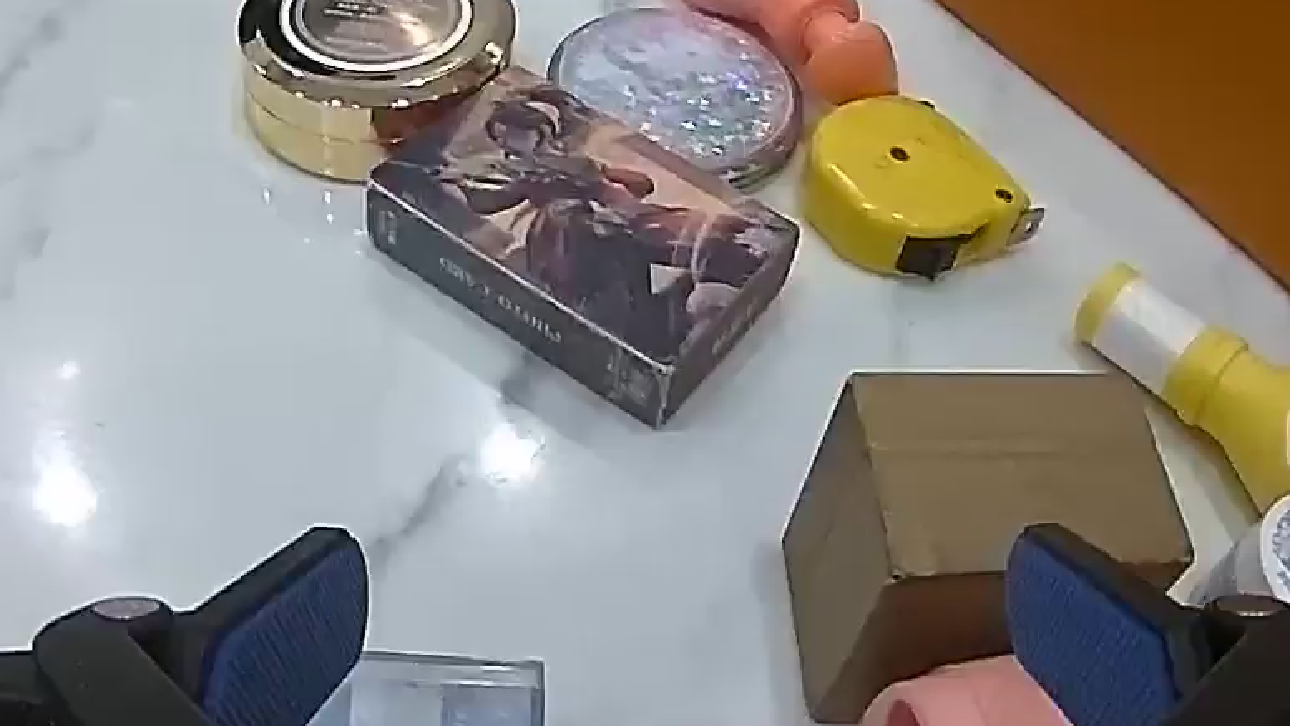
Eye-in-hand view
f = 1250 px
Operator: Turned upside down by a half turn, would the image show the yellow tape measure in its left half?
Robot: yes
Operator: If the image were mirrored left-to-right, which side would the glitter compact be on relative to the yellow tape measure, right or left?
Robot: right
